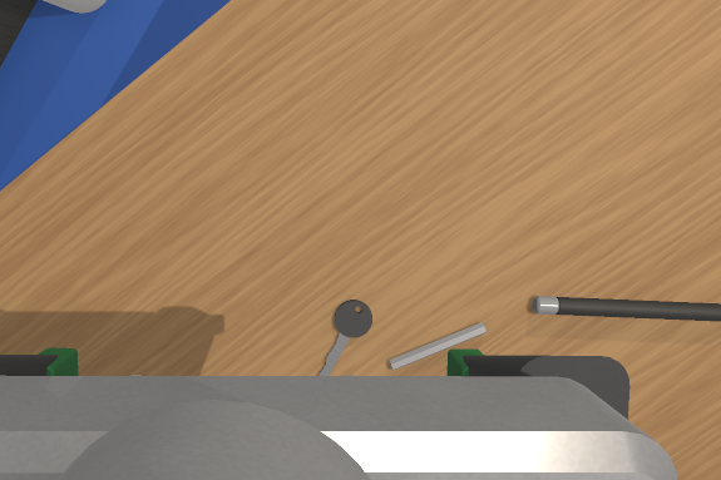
For the fingertips to be even with the pen, the arm must advance 17 cm.
Between point (646, 395) and the key, the end effector is closest to the key.
Compared with the jaws, the driver bit is off to the right.
Depth-wise, along the approach, the driver bit lies in front of the fingers by 18 cm.
Centering the tool tip on the pen calls for a sideways translation of 17 cm right.
The fingertips will meet point (173, 138) after a gripper-frame move of 5 cm left, 6 cm up and 18 cm forward.
